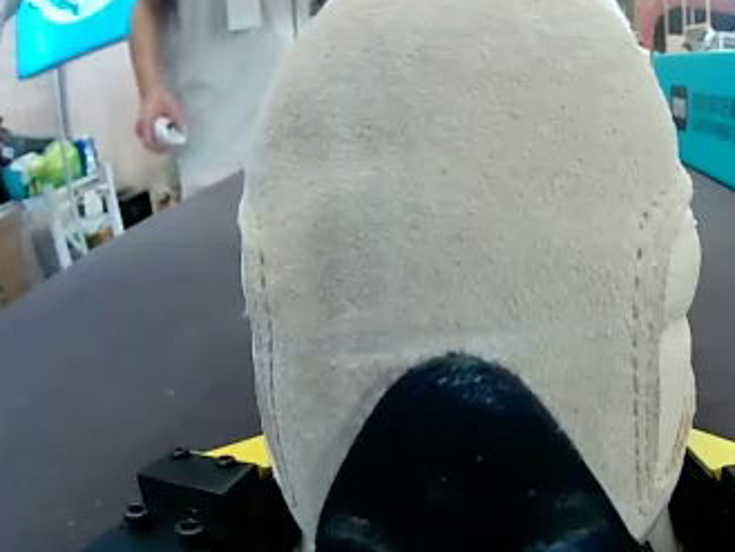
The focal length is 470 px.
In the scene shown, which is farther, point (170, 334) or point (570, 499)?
point (170, 334)

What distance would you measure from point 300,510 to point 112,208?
2.257 meters

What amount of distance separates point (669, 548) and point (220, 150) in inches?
38.43

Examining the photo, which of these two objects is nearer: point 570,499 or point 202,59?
point 570,499

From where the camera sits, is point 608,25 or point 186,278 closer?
point 608,25

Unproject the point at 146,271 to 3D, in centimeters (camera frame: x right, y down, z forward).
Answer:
(-17.8, -0.2, 34.5)

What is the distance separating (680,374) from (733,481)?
0.076ft

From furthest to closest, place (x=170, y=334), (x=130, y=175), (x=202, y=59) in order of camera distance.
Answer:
(x=130, y=175), (x=202, y=59), (x=170, y=334)

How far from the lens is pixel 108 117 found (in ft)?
8.341

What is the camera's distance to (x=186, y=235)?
1.400 feet

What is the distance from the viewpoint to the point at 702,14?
13.056 ft

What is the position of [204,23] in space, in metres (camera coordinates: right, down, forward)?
(-0.362, -0.492, 0.821)

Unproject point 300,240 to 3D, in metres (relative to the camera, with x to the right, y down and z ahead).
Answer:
(-0.009, -0.005, 0.065)

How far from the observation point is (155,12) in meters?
0.794

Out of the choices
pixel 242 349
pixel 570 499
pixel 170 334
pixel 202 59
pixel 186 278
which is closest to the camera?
pixel 570 499

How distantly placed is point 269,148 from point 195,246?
0.345 m

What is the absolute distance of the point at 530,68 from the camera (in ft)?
0.183

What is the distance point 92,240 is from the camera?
6.590 feet

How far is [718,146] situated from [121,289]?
0.552 metres

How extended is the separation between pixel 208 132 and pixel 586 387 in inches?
38.08

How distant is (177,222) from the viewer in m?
0.483

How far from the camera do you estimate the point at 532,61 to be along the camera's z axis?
0.183 ft

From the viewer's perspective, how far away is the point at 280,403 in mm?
69
